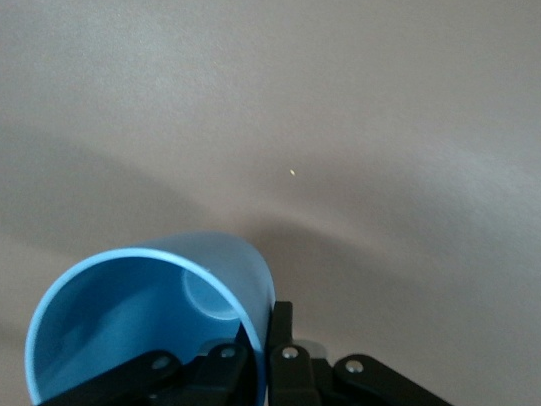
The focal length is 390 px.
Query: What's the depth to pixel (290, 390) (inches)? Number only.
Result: 3.9
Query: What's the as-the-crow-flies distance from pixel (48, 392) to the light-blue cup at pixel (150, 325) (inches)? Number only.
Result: 2.3
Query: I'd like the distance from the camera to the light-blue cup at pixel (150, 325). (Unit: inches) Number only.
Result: 7.6
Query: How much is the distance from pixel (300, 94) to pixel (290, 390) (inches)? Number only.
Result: 8.0
